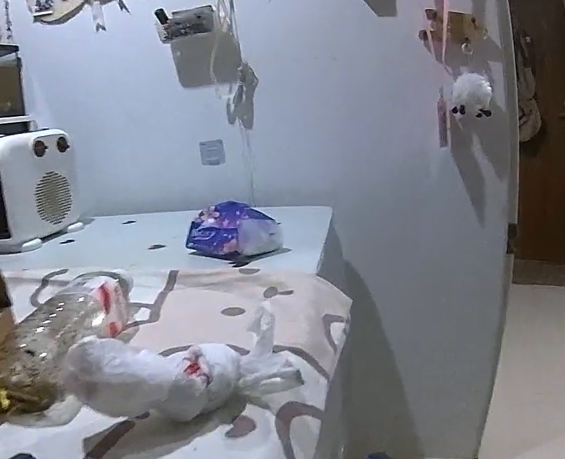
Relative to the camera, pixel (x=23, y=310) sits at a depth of 21.1 inches.
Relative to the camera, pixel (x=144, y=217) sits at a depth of 42.5 inches.
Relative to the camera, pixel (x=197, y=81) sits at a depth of 42.4 inches.
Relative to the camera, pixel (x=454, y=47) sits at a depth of 37.7 inches.
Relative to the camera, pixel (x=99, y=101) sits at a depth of 44.2 inches.
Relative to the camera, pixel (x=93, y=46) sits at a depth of 43.0 inches.
